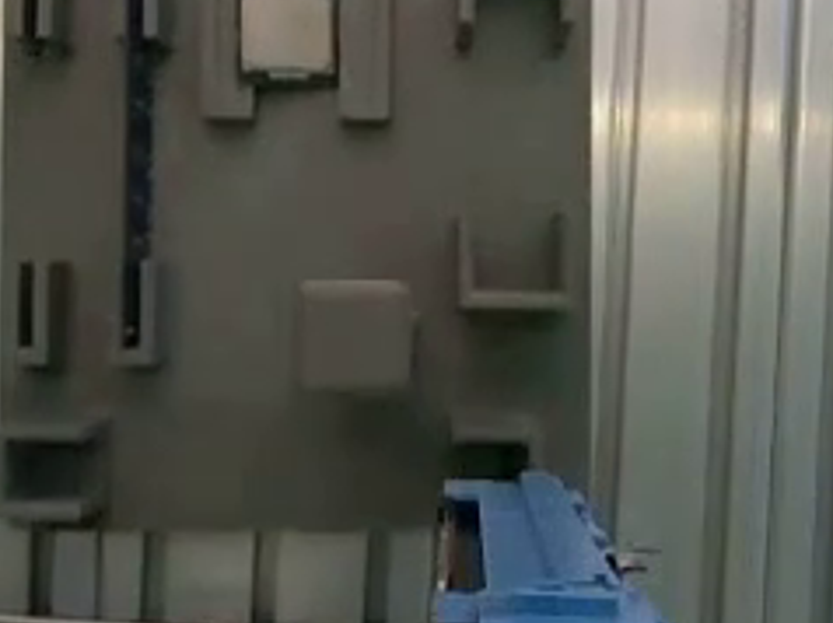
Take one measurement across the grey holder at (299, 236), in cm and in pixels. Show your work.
Physical size ≈ 20.4 cm
Opposite edges: (5, 222), (586, 222)
Size in pixels = 586 - 5 = 581 px
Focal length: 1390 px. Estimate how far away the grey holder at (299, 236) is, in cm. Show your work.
Distance = focal length * physical size / size in pixels = 1390 * 20.4 / 581 = 48.8 cm
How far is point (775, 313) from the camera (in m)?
0.50
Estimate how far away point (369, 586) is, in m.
0.49
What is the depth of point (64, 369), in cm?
48.5
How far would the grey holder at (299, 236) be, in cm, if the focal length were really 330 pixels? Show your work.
Distance = focal length * physical size / size in pixels = 330 * 20.4 / 581 = 11.6 cm
